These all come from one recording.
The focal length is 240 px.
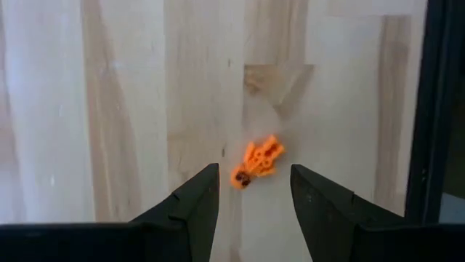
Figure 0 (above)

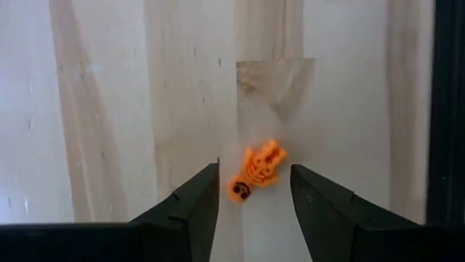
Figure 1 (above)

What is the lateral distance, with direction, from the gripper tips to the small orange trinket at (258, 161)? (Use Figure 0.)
0.3 cm right
